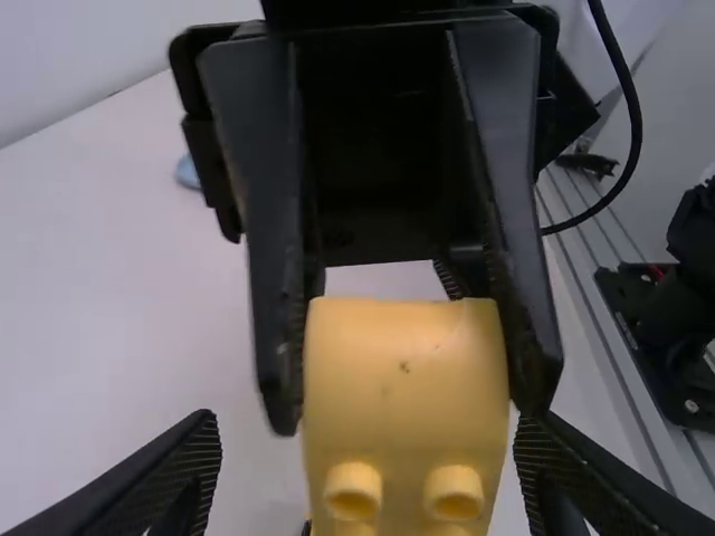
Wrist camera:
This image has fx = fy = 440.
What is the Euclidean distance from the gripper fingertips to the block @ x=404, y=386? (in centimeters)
3.5 centimeters

